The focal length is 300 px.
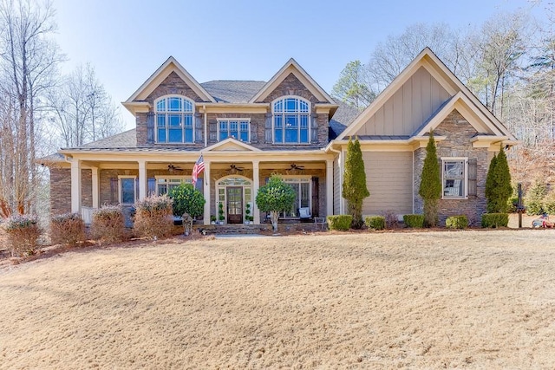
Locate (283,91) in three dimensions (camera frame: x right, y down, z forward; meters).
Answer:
(0.26, -4.35, 13.94)

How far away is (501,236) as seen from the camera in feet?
27.0

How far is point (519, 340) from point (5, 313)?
305 inches

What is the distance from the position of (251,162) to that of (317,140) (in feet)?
10.5

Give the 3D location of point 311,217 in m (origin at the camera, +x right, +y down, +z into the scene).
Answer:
(1.63, 1.53, 14.34)

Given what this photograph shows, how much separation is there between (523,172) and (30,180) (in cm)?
2616

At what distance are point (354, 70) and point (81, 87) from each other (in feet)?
78.4

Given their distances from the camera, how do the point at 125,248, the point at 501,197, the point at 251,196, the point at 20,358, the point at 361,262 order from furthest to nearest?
1. the point at 251,196
2. the point at 501,197
3. the point at 125,248
4. the point at 361,262
5. the point at 20,358

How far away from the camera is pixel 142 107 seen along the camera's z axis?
1347 cm

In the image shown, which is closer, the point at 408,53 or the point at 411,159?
the point at 411,159

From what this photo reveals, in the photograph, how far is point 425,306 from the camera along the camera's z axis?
439cm

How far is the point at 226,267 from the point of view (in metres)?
6.32

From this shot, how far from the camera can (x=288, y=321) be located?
4.24 metres

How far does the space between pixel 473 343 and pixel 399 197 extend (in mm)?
8218

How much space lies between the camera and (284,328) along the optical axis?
410cm

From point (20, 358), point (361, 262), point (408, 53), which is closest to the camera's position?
point (20, 358)

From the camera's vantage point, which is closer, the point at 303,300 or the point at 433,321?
the point at 433,321

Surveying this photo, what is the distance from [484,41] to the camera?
75.6ft

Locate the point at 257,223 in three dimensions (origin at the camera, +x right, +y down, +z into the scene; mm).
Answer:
(-851, 1594, 12547)

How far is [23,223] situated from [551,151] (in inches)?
823

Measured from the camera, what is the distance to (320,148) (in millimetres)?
13461

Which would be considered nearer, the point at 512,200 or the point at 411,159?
the point at 411,159

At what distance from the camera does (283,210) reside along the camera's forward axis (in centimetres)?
1239
